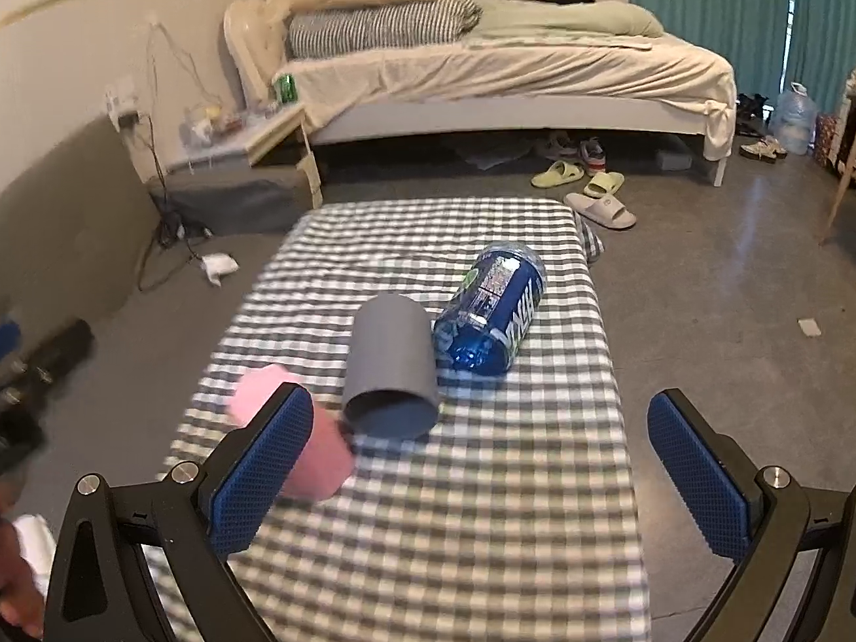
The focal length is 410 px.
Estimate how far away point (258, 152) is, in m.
1.152
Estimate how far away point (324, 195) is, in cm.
173.1
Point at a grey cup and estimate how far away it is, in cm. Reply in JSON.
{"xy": [391, 366], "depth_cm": 27.3}
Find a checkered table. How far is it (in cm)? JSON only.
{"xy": [483, 519], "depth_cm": 24.3}
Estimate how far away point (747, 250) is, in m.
1.283
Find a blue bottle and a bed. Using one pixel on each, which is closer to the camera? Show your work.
Blue bottle: pixel (496, 307), depth ≈ 32.1 cm
Bed: pixel (496, 88), depth ≈ 149.0 cm
Depths: 32.1 < 149.0
Closer: blue bottle
